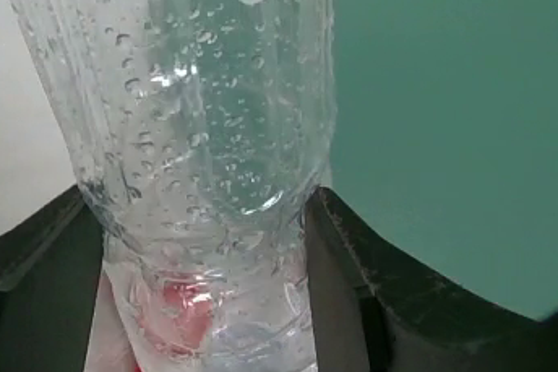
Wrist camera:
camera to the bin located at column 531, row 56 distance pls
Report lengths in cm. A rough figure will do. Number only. 21
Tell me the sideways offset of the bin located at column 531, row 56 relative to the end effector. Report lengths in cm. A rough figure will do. right by 10
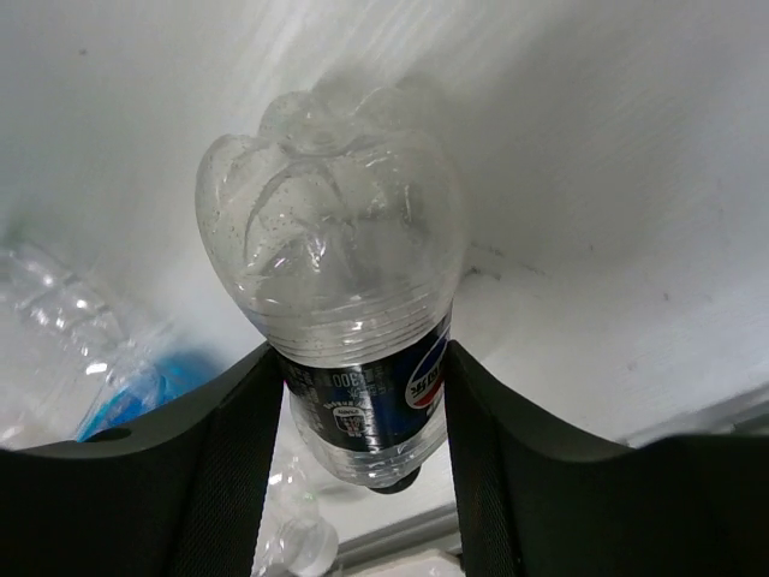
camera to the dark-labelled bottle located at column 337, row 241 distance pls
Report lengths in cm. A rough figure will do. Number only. 12
